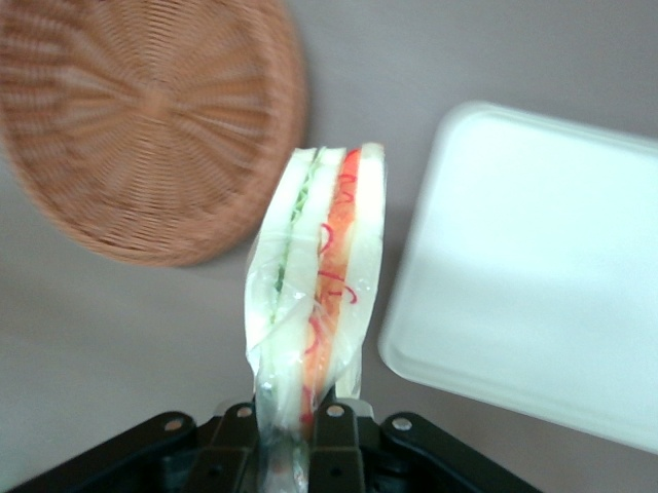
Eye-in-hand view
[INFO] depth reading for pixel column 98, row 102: 391 mm
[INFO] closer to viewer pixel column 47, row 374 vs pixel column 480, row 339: Pixel column 480, row 339
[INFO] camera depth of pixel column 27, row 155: 380 mm
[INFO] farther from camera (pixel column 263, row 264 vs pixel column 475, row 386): Pixel column 475, row 386
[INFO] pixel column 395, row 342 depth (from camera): 403 mm
